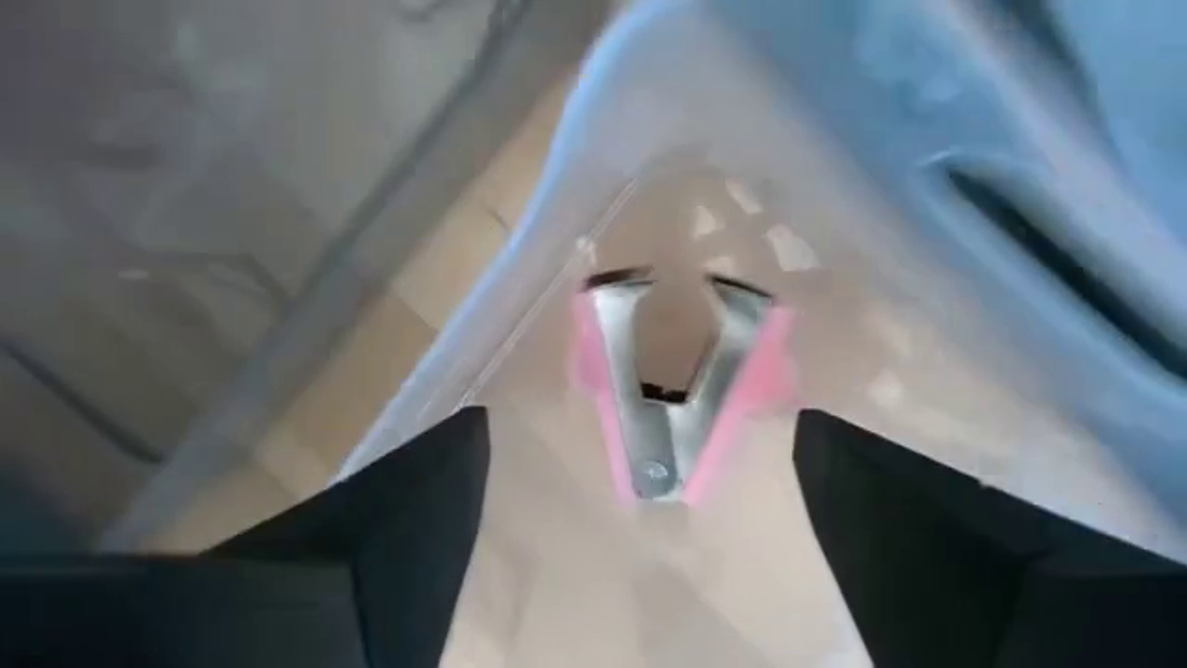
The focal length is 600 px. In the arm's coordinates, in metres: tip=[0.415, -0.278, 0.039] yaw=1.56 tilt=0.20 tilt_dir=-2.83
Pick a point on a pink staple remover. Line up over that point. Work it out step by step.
Pink staple remover: pixel (677, 388)
Going straight down, the gripper lands at: (643, 377)
Offset right in the image ≈ 0.009 m
Offset up in the image ≈ -0.003 m
Image right, in the arm's axes = (cos(yaw), sin(yaw)) = (cos(1.56), sin(1.56)) = (0.011, 1.000)
Image up, in the arm's axes = (-sin(yaw), cos(yaw)) = (-1.000, 0.011)
Move = offset right · image right + offset up · image up = 0.009 · (0.011, 1.000) + (-0.003) · (-1.000, 0.011) = (0.003, 0.009) m
Goal = tip + move = (0.415, -0.278) + (0.003, 0.009) = (0.418, -0.269) m
Distance to move = √(0.003² + 0.009²) = 0.009 m
Already lined up (within 0.02 m)? 0.009 < 0.02, so yes
